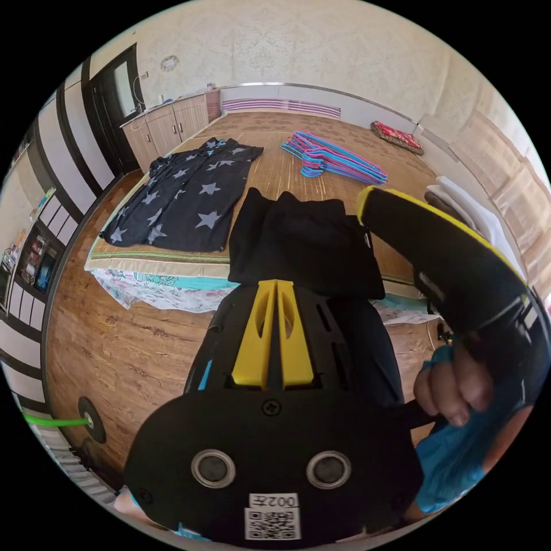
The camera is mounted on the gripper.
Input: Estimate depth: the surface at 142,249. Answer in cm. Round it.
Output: 30 cm.
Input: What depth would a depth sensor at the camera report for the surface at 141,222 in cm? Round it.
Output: 34 cm.
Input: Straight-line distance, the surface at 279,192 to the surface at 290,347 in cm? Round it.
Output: 42 cm.
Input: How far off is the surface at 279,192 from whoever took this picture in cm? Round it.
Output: 40 cm.
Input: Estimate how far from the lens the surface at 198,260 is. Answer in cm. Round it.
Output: 29 cm.
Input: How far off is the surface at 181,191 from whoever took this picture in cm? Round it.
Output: 39 cm.
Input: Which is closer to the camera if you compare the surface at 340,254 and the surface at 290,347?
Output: The surface at 290,347.
